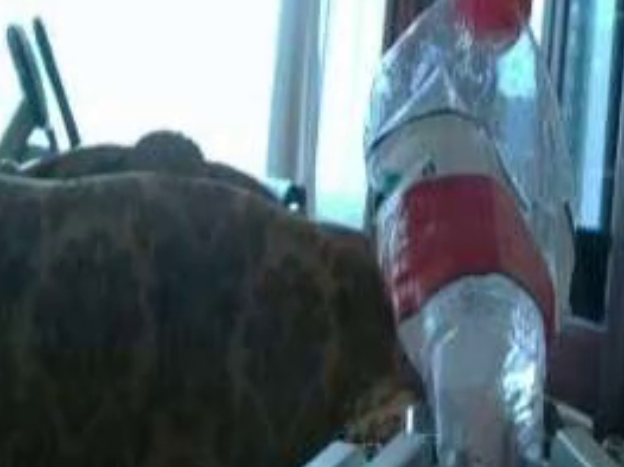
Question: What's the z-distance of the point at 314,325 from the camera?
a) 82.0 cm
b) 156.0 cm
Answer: b

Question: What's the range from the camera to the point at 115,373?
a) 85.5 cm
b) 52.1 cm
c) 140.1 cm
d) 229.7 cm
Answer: c

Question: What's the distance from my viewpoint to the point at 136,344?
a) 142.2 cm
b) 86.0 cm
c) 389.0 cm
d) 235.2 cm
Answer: a

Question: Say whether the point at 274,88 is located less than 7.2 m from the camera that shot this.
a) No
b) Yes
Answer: b

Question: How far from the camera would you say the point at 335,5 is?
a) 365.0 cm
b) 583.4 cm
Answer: a

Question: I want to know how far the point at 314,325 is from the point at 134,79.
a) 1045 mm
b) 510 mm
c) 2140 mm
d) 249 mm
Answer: c

